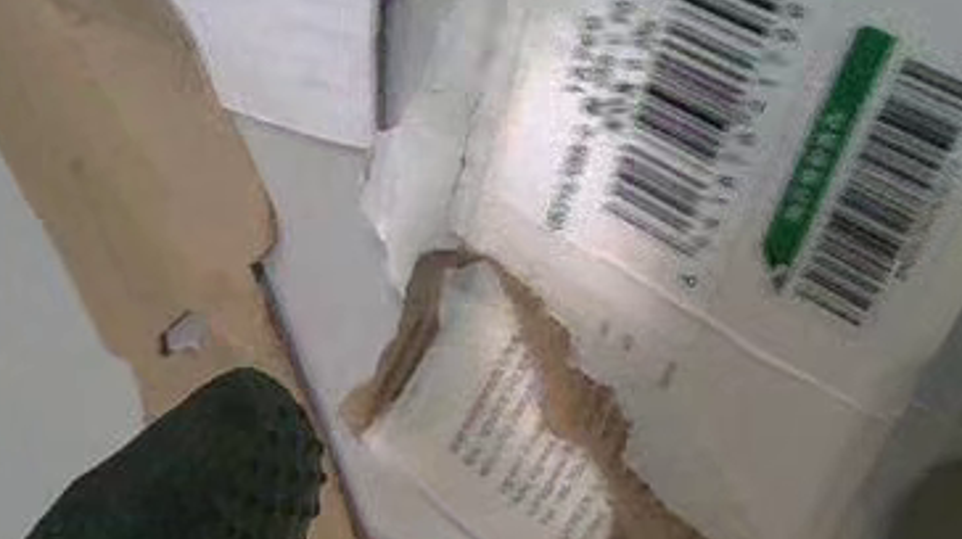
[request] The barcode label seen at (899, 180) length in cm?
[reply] About 2 centimetres.
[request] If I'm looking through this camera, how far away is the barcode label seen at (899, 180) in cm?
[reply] About 9 centimetres.
